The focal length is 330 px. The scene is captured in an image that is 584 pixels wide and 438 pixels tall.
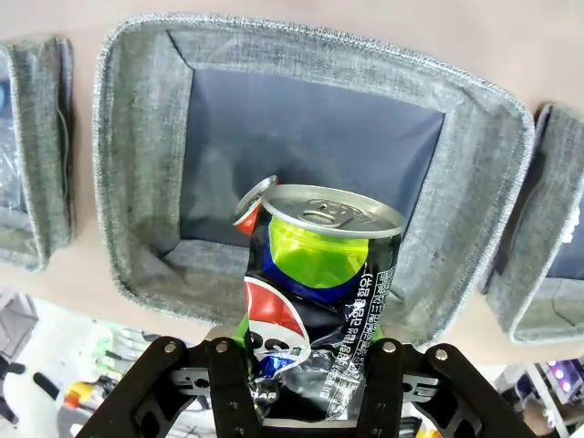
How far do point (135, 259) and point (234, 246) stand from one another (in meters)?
0.10

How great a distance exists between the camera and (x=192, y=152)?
27.4cm

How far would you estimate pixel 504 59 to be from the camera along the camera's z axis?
252 mm

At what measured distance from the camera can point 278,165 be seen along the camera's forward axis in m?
0.28

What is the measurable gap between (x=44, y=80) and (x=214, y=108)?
0.16m

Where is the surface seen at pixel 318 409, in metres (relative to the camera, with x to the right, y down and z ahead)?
(0.013, 0.075, 0.121)

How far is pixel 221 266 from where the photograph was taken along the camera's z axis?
322mm

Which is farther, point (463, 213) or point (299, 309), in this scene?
point (463, 213)

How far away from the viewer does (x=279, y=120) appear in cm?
26.8

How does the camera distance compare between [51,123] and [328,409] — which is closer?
[328,409]

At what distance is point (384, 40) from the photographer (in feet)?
0.80

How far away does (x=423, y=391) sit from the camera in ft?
0.35

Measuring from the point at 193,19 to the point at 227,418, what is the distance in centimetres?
21.1

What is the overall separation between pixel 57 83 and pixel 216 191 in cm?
18.3

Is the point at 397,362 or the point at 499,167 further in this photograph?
the point at 499,167

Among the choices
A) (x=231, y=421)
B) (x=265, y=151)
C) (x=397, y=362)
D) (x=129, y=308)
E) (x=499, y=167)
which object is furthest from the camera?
(x=129, y=308)

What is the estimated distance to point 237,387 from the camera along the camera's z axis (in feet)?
0.32

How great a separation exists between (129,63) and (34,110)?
100mm

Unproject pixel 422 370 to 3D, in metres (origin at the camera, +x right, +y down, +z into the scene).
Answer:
(0.051, 0.054, 0.109)

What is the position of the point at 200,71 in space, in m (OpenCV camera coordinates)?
(-0.070, -0.125, 0.243)

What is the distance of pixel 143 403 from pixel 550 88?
0.44 m

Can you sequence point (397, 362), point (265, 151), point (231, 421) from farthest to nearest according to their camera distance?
point (265, 151) → point (397, 362) → point (231, 421)

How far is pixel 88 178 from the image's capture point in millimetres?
276
